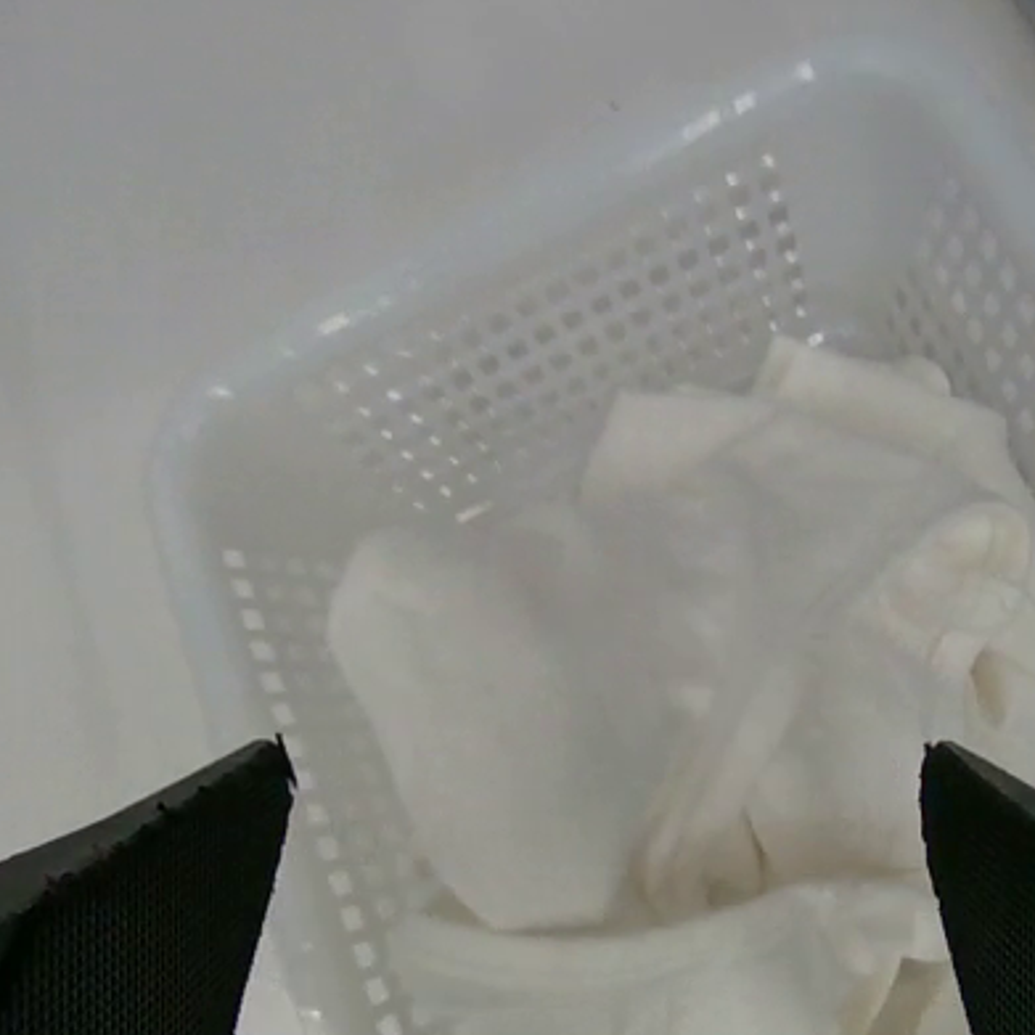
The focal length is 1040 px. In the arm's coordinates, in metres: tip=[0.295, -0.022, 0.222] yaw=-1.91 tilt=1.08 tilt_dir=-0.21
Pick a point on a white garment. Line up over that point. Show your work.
White garment: at (657, 694)
Spot straight below the gripper: (695, 782)
Offset right in the picture ≈ -0.009 m
Offset up in the picture ≈ 0.019 m
Picture right, in the arm's axes = (cos(yaw), sin(yaw)) = (cos(-1.91), sin(-1.91)) = (-0.333, -0.943)
Picture up, in the arm's axes = (-sin(yaw), cos(yaw)) = (0.943, -0.333)
Move = offset right × picture right + offset up × picture up = -0.009 × (-0.333, -0.943) + 0.019 × (0.943, -0.333) = (0.021, 0.002) m
Goal = tip + move = (0.295, -0.022) + (0.021, 0.002) = (0.316, -0.020) m
Length of the move = √(0.021² + 0.002²) = 0.021 m
Already lined up (within 0.02 m)? 0.021 ≥ 0.02, so no
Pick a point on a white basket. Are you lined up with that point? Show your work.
White basket: at (851, 205)
Spot straight below the gripper: (695, 782)
Offset right in the picture ≈ 0.042 m
Offset up in the picture ≈ 0.177 m
Picture right, in the arm's axes = (cos(yaw), sin(yaw)) = (cos(-1.91), sin(-1.91)) = (-0.333, -0.943)
Picture up, in the arm's axes = (-sin(yaw), cos(yaw)) = (0.943, -0.333)
Move = offset right × picture right + offset up × picture up = 0.042 × (-0.333, -0.943) + 0.177 × (0.943, -0.333) = (0.153, -0.099) m
Goal = tip + move = (0.295, -0.022) + (0.153, -0.099) = (0.448, -0.121) m
Length of the move = √(0.153² + (-0.099)²) = 0.182 m
Lined up (within 0.02 m)? 0.182 ≥ 0.02, so no
